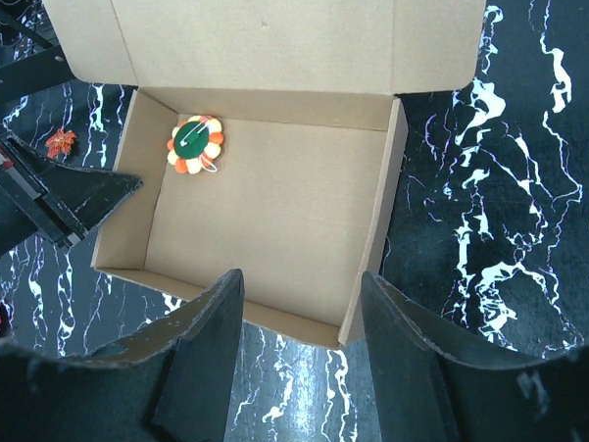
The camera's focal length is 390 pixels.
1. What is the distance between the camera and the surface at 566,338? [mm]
262 mm
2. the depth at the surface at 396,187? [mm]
321 mm
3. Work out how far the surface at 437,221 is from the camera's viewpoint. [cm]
31.0 cm
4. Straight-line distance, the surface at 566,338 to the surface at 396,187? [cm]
16.6 cm
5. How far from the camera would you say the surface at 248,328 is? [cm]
36.3 cm
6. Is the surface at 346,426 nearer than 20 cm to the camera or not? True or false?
False
